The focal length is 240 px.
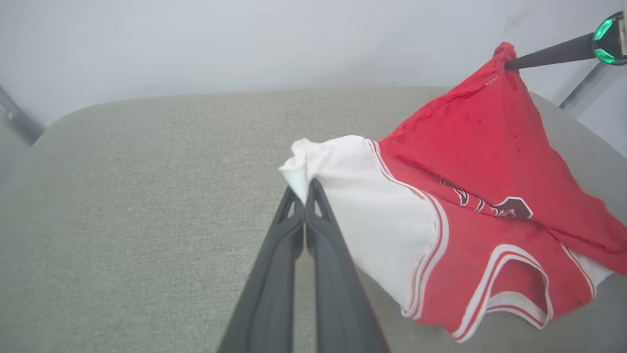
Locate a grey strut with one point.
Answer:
[583, 88]

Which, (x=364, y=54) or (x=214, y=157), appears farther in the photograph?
(x=364, y=54)

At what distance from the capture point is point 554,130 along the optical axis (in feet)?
1.527

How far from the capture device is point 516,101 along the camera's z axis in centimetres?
30.4

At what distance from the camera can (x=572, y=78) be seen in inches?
34.56

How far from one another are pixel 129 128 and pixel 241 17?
1.141 ft

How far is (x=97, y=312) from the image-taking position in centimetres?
21.1

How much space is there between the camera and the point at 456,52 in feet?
2.305

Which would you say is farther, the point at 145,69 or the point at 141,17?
the point at 145,69

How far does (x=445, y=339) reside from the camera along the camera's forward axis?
0.226 meters

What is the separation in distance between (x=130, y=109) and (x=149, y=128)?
0.298 feet

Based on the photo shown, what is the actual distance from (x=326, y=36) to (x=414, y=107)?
0.993ft

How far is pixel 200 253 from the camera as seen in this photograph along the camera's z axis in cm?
25.0

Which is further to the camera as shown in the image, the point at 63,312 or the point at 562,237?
the point at 562,237

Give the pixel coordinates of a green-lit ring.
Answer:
(603, 31)

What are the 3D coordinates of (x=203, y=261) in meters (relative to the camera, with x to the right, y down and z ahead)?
(-0.113, 0.096, 0.245)

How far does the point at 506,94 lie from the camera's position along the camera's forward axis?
30.4cm

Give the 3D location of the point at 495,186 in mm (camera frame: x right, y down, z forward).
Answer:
(220, 22, 286)

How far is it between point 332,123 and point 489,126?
0.220m
